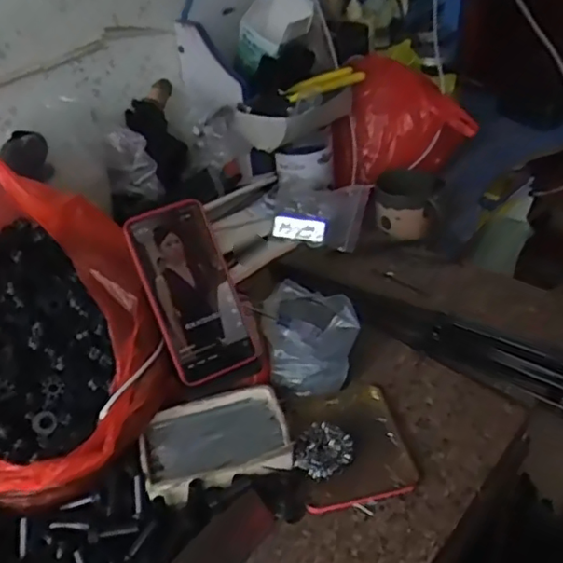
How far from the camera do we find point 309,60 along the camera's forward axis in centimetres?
91.7

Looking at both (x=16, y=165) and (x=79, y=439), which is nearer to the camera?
(x=79, y=439)

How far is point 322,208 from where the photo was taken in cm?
82.5

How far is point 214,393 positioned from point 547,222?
3.839 ft

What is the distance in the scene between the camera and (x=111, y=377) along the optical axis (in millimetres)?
514

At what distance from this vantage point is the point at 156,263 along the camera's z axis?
1.802ft

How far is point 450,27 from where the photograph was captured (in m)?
1.362

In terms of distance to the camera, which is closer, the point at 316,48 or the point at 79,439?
the point at 79,439

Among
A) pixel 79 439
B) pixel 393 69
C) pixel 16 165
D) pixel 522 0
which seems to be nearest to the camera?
pixel 79 439

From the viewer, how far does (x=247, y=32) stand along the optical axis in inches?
36.17

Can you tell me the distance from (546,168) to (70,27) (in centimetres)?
100.4

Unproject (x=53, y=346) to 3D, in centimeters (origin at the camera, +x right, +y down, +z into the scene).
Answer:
(-20.1, 5.7, 52.7)

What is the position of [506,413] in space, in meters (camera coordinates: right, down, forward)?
(0.214, 0.125, 0.567)

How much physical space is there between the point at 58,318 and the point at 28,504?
6.14 inches

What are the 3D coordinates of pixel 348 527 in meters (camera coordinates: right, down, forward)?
(0.055, 0.201, 0.491)

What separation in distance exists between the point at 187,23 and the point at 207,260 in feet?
1.612

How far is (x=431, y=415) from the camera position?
0.577m

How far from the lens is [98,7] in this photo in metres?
0.787

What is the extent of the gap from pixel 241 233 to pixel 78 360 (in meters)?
0.357

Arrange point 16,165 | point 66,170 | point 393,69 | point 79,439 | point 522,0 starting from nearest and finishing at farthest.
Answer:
point 79,439 < point 16,165 < point 66,170 < point 393,69 < point 522,0

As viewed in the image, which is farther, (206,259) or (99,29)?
(99,29)

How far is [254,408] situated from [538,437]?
2.990 feet

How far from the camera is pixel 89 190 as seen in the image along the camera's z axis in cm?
75.7
